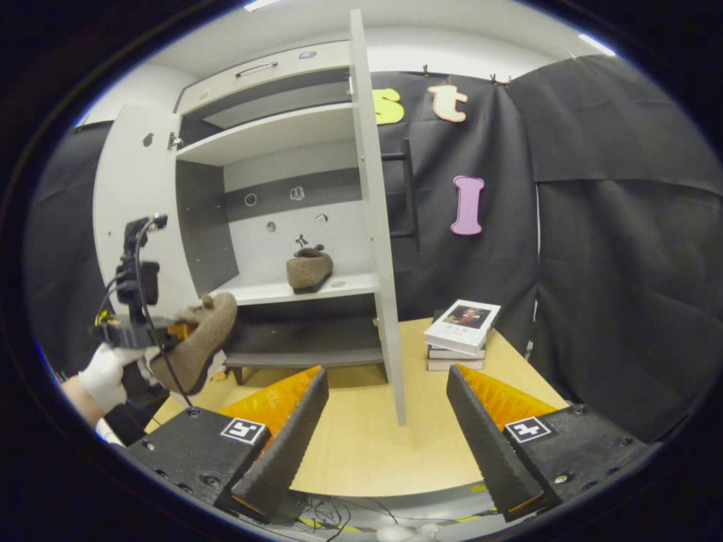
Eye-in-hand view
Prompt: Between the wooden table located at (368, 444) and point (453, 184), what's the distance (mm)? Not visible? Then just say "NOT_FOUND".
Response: 1068 millimeters

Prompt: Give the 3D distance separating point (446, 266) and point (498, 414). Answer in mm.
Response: 975 millimeters

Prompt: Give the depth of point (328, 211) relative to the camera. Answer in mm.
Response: 737 millimeters

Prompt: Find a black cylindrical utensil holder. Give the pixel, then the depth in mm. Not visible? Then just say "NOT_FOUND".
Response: NOT_FOUND

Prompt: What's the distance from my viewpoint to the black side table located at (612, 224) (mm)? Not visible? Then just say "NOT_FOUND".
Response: NOT_FOUND

